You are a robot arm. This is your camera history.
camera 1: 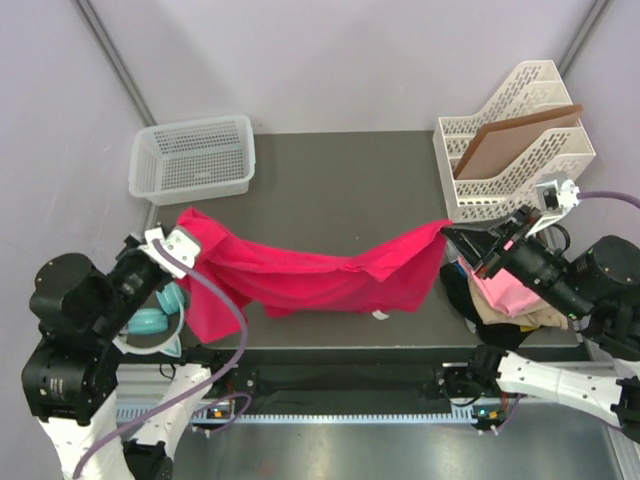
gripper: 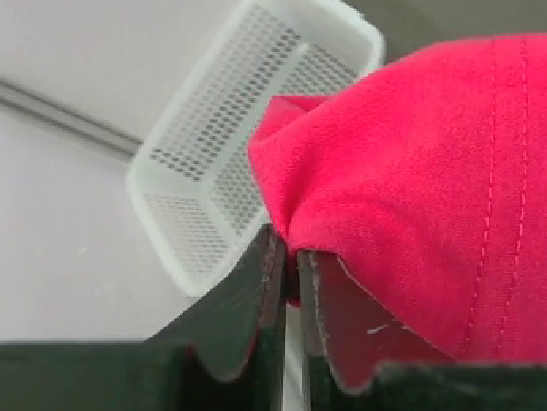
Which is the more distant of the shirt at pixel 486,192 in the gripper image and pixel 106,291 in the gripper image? pixel 106,291 in the gripper image
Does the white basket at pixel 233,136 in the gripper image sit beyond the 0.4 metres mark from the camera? yes
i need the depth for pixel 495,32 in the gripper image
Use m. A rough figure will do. roughly 0.63 metres
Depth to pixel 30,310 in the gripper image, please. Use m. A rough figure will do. roughly 0.57 metres
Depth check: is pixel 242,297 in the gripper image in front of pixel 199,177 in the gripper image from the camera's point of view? yes
